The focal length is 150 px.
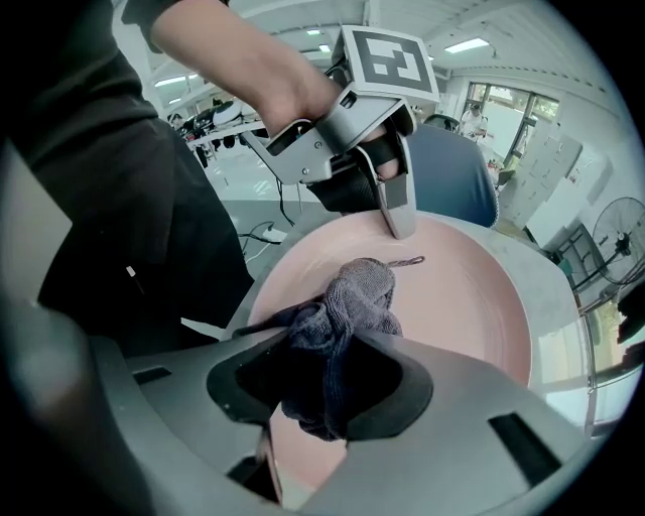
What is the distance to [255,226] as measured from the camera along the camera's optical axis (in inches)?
52.83

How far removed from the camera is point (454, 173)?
0.324 meters

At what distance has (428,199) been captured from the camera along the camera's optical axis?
379 mm

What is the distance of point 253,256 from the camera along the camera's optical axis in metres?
1.205

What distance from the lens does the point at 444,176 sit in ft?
1.105

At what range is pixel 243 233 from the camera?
1320mm

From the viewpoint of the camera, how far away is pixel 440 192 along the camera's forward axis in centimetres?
36.0

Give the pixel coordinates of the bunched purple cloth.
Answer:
(357,298)

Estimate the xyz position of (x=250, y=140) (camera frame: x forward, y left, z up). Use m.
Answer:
(0.117, 0.068, 0.108)

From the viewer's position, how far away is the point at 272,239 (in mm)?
1238

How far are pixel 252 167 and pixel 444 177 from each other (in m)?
1.966

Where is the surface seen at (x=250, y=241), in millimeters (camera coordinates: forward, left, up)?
(1273, 633, 114)
